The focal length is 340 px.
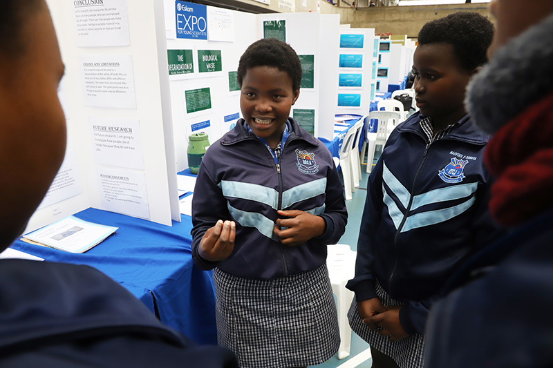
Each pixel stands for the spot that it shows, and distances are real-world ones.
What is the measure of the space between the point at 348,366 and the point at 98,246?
1357mm

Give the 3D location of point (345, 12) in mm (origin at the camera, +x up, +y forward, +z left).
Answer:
(6807, 13445, -2747)

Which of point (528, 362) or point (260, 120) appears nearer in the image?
point (528, 362)

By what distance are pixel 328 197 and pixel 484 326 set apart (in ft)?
3.26

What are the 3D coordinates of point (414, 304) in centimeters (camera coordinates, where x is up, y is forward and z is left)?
(-35, 99, -40)

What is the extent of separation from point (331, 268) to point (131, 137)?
47.9 inches

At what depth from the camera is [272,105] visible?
45.0 inches

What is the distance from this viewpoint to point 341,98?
482cm

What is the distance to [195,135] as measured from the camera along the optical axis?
2.21m

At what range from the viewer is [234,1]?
13.9ft

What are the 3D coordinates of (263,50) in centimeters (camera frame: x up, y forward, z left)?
(44, 112, 4)

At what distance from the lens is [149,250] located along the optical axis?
134 cm

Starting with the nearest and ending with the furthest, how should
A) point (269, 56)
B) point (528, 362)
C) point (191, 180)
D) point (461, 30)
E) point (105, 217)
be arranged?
point (528, 362) → point (461, 30) → point (269, 56) → point (105, 217) → point (191, 180)

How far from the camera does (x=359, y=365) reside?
177 centimetres

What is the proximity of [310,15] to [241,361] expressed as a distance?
2515mm

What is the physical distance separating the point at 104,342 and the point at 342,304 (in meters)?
1.64

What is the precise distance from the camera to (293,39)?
2.81 metres

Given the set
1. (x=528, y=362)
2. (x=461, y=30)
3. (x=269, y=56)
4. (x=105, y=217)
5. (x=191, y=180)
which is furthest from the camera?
(x=191, y=180)

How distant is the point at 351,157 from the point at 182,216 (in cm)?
300

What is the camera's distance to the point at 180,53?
2271 millimetres

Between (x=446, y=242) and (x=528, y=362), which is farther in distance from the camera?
(x=446, y=242)

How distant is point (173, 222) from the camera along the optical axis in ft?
5.18

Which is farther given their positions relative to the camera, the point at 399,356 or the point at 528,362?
the point at 399,356
